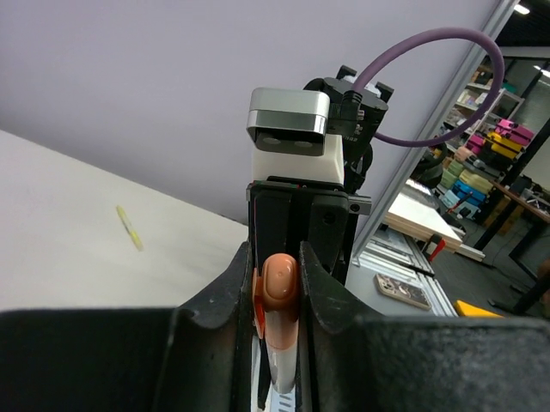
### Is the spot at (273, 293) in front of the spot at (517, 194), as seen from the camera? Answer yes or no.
Yes.

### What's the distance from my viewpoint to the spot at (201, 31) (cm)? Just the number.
73.1

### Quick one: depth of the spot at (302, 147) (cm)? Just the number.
19.3

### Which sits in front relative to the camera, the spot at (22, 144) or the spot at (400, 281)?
spot at (22, 144)

